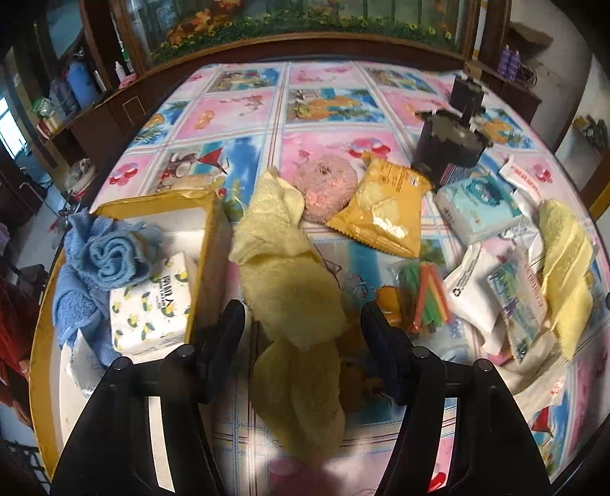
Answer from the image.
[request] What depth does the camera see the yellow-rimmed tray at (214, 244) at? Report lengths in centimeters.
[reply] About 13.2 cm from the camera.
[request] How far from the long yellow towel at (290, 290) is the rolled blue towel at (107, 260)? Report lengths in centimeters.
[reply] Roughly 10.6 cm in a straight line.
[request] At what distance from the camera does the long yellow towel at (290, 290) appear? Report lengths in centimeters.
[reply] The depth is 10.6 cm.
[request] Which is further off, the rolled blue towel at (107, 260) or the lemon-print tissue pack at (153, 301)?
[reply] The lemon-print tissue pack, by depth.
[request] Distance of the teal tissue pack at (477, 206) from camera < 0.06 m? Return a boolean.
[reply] False
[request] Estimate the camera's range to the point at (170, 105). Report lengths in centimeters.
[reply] It's about 29.9 cm away.
